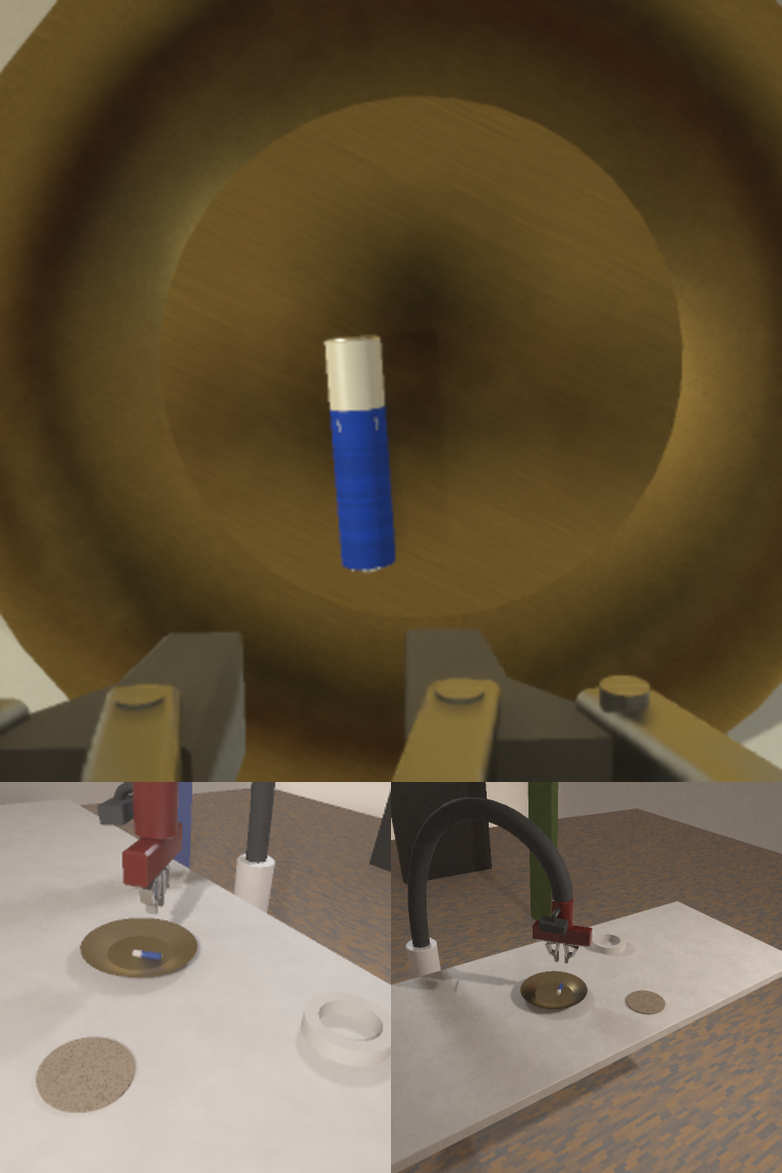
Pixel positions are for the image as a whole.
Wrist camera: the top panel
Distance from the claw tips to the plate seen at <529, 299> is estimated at 10.2 cm.
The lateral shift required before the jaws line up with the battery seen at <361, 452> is 0.1 cm right.
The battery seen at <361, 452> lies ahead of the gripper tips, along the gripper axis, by 7.5 cm.
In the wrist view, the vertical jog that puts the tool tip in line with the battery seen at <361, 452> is 1.4 cm up.
